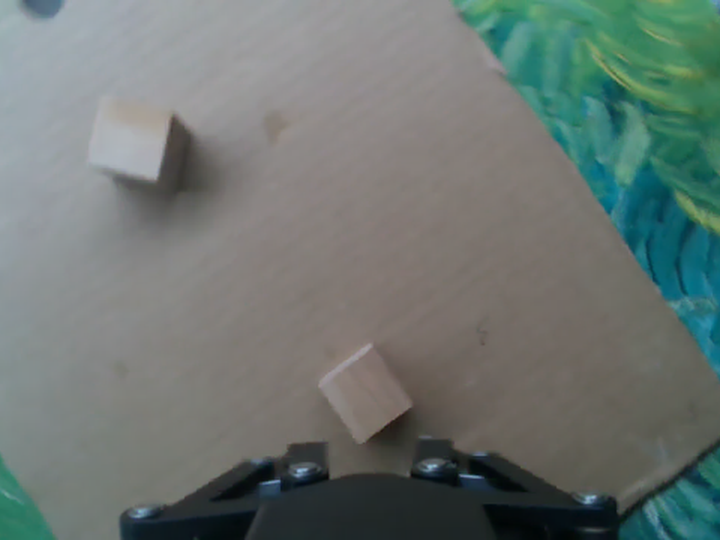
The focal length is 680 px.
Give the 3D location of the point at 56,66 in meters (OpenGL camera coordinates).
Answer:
(-0.140, 0.094, -0.319)

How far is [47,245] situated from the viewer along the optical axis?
12.40 inches

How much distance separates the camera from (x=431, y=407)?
311 mm

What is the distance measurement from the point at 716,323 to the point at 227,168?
24.3 centimetres

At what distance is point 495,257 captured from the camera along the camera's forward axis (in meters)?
0.315

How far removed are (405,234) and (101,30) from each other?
0.559 feet

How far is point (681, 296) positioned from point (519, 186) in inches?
3.70

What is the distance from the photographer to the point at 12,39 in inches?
12.58

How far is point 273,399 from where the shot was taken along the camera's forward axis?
1.021 feet

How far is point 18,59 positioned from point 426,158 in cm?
19.4

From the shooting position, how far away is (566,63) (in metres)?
0.326

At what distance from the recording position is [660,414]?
313mm

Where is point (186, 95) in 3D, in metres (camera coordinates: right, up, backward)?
(-0.080, 0.081, -0.318)

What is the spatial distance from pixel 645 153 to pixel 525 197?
64mm

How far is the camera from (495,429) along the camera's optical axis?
1.020 ft

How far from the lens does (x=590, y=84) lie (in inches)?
12.81

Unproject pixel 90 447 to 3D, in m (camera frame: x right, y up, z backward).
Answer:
(-0.121, -0.080, -0.310)

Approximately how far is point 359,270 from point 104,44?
158 mm
